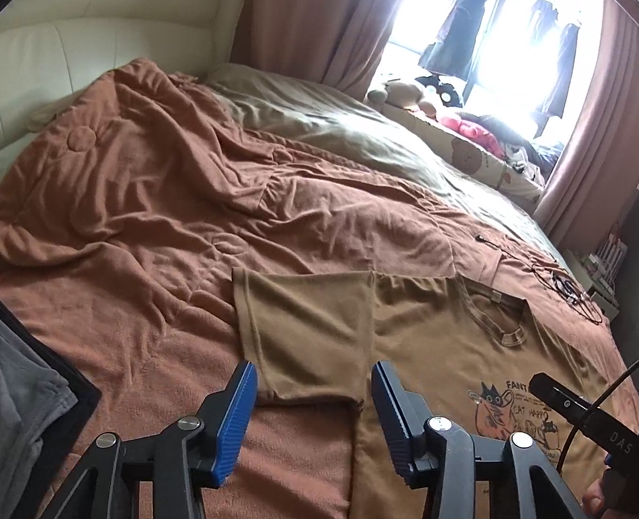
Input: Which would the camera see as farther away: pixel (68, 366) or the beige sheet @ (332, 119)?
Output: The beige sheet @ (332, 119).
Input: Which of pixel (240, 219) and the rust-brown blanket @ (143, 227) is the camera farther from?
Output: Pixel (240, 219).
Input: Between the beige sheet @ (332, 119) and the rust-brown blanket @ (143, 227), what's the distance?
Output: 70.3cm.
Input: How far off is pixel (305, 379) from whoever took this picture?
Output: 27.2cm.
Input: Say how far pixel (489, 187) is from pixel (305, 379).
Output: 159.6cm.
Input: what is distance of pixel (489, 187) to the camera
Output: 141.2cm.
Input: Say the depth of pixel (331, 431).
Output: 23.5cm.
